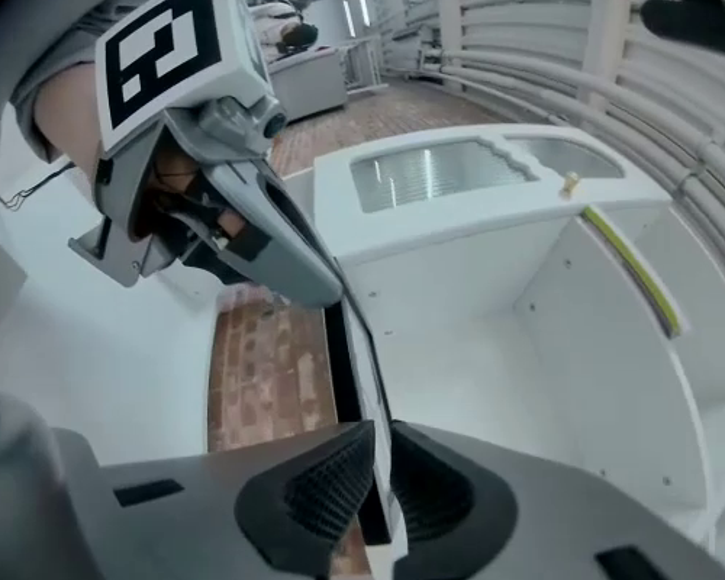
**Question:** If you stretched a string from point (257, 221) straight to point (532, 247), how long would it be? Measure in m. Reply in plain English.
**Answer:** The vector from point (257, 221) to point (532, 247) has a length of 0.301 m.

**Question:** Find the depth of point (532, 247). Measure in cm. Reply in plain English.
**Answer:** Point (532, 247) has a depth from the camera of 23.5 cm.

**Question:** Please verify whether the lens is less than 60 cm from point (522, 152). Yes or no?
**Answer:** yes

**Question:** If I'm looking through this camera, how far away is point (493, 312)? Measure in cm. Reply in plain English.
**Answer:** Relative to the camera, point (493, 312) sits at a depth of 38.1 cm.

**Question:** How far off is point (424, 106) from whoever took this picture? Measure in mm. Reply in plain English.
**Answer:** The depth of point (424, 106) is 1547 mm.

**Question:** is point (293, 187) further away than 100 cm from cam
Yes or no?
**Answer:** no

